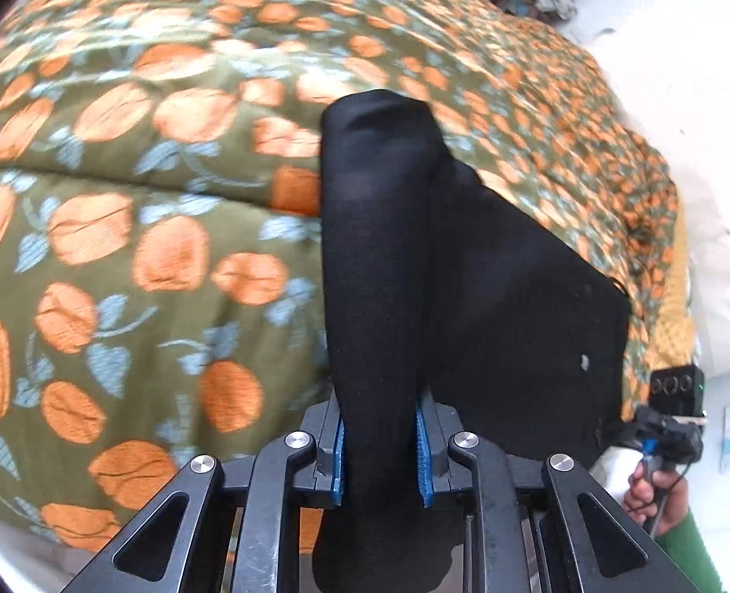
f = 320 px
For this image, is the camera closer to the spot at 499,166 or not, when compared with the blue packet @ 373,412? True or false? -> No blue packet in view.
Of the bedspread @ 126,245 and the spot at 610,199, which sits deeper in the scene? -> spot at 610,199
Please tell me the depth of the spot at 296,450 as seen from the camera. Give it in centimetres. No need to be exact. -> 8
